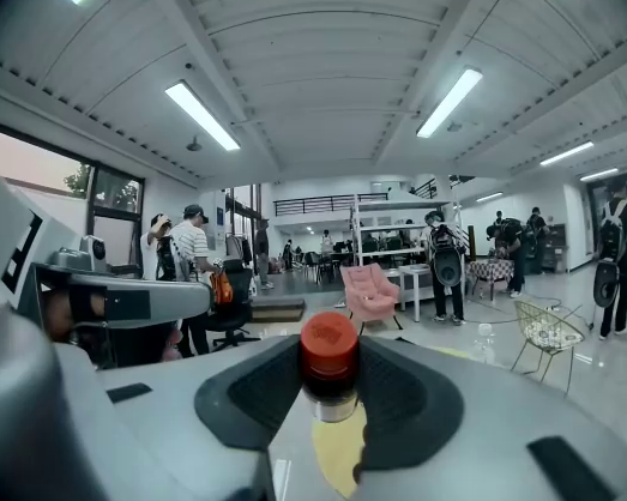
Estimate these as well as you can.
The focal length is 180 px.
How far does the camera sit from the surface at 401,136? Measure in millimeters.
Roughly 2457 millimeters
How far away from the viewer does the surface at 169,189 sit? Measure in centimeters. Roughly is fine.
Roughly 299 centimeters
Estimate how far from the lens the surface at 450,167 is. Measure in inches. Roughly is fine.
Roughly 122 inches
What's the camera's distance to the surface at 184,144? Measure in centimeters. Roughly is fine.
Roughly 233 centimeters
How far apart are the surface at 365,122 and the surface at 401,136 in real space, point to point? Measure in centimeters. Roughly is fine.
Roughly 73 centimeters
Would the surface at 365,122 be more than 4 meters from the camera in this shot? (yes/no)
No
